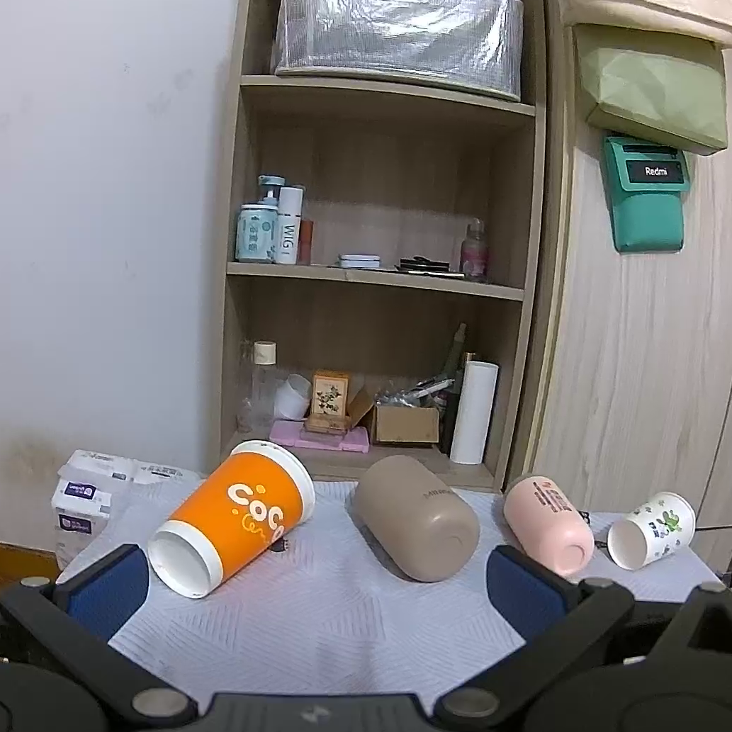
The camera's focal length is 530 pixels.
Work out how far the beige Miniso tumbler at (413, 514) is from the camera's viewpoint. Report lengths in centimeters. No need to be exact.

It's 40 cm away.

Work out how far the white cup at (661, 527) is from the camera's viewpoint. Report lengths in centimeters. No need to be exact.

It's 42 cm away.

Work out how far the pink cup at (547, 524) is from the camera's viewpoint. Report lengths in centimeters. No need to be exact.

It's 42 cm away.

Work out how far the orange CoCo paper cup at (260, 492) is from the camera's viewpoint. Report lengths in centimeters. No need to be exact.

It's 41 cm away.

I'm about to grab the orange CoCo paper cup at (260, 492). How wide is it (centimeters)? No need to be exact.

Approximately 7 cm.

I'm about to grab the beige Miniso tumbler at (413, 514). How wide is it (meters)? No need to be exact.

0.07 m

